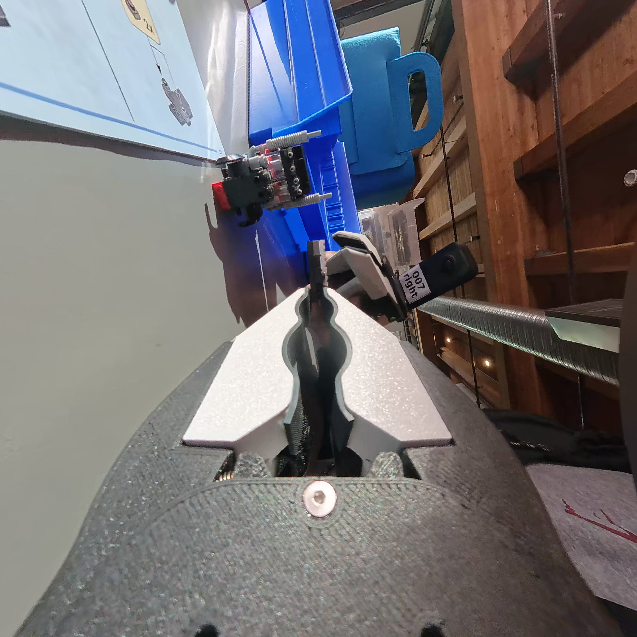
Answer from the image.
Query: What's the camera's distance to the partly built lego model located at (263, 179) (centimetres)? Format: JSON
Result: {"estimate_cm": 16.4}
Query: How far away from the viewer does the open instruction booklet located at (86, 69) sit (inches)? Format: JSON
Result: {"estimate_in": 3.4}
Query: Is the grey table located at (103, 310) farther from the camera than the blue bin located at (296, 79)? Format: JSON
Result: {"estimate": false}
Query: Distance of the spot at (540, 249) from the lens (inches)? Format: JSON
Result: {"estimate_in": 136.7}
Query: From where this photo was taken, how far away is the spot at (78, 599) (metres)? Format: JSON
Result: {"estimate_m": 0.042}
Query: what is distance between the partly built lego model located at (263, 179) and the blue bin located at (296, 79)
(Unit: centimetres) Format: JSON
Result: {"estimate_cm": 18.7}
